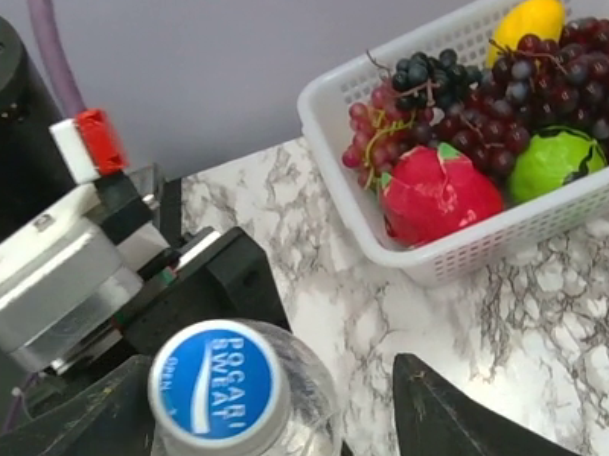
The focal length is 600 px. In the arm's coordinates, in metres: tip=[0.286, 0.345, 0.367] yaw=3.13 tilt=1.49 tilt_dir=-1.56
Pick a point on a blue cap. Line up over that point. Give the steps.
Blue cap: at (218, 392)
Where the gripper would land: (273, 369)
Offset right in the picture ≈ -0.005 m
Offset up in the picture ≈ -0.016 m
Picture right, in the arm's axes = (cos(yaw), sin(yaw)) = (cos(3.13), sin(3.13)) = (-1.000, 0.012)
Picture up, in the arm's axes = (-sin(yaw), cos(yaw)) = (-0.012, -1.000)
Move = offset right × picture right + offset up × picture up = -0.005 × (-1.000, 0.012) + (-0.016) × (-0.012, -1.000) = (0.005, 0.016) m
New position = tip + move = (0.286, 0.345) + (0.005, 0.016) = (0.291, 0.361) m
Distance to move = √(0.005² + 0.016²) = 0.017 m
Lined up to begin with (within 0.02 m)? 0.017 < 0.02, so yes
